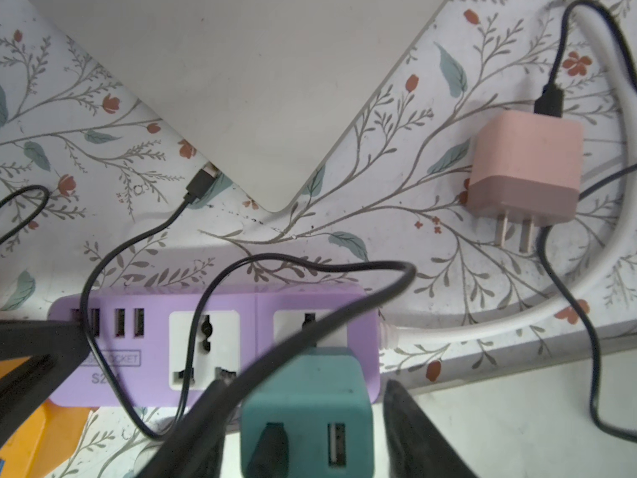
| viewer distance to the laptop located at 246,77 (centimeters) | 15.4 |
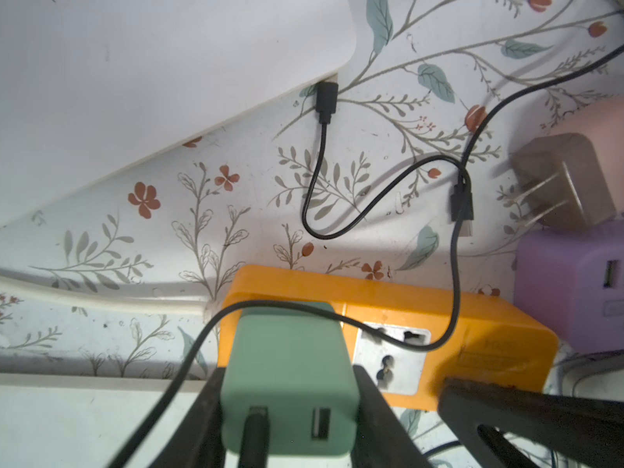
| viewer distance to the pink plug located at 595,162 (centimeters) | 11.1 |
